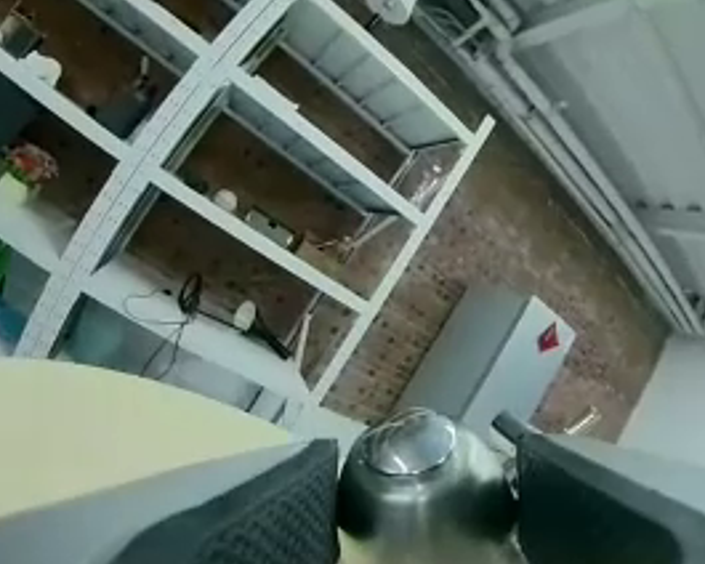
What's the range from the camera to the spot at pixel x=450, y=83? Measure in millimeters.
About 2082 mm
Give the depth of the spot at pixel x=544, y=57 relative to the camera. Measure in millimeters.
About 1969 mm
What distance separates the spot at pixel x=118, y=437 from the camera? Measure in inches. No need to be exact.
About 18 in
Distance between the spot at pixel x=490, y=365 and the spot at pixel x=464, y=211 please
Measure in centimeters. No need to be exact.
About 94 cm
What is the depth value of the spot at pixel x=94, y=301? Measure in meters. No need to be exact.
About 1.46 m
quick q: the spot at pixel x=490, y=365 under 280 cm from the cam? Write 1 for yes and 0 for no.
1
